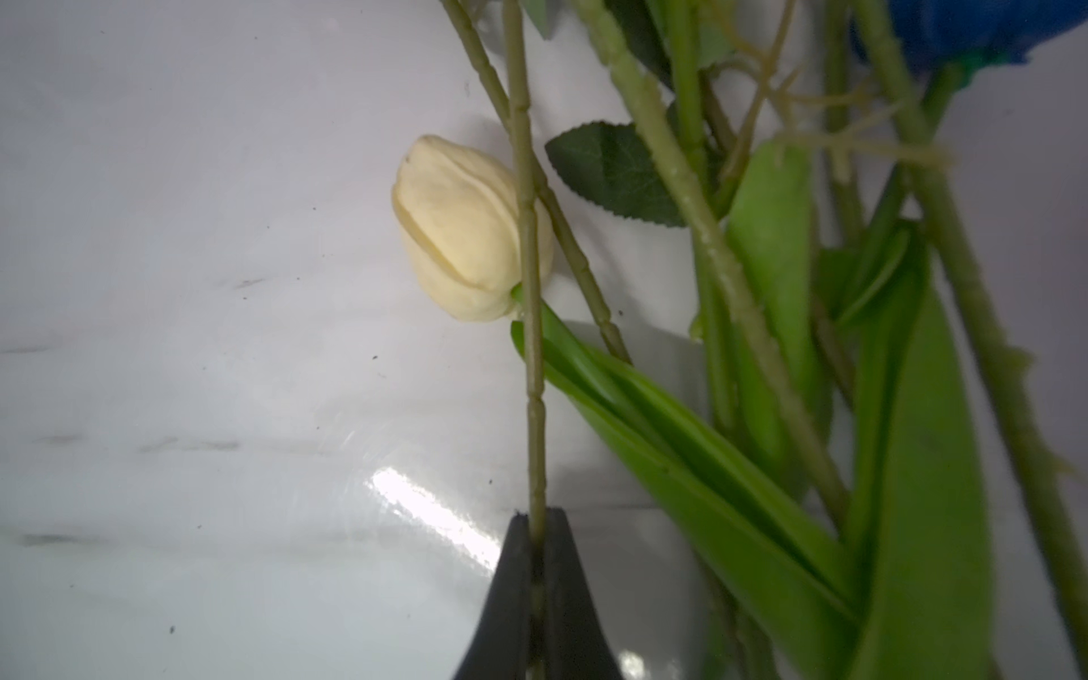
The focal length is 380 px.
Input: If the robot shifts sideways to the camera's left, does it go away from or toward the blue bloom? Answer in JSON.
Output: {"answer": "away from"}
Input: Would a person facing the camera need to reach to their left to get the blue bloom? Answer in JSON.
Output: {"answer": "yes"}
